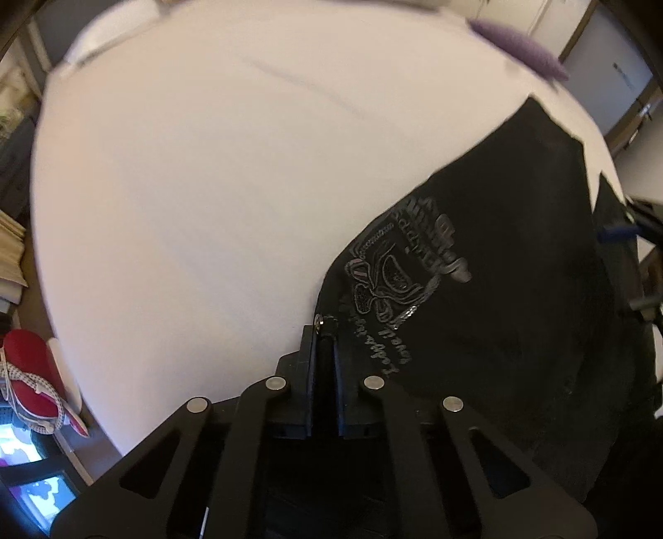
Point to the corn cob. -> Can't see any corn cob.
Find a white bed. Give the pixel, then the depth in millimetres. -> column 207, row 207, 158 mm
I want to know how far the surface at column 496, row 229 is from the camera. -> 187 mm.
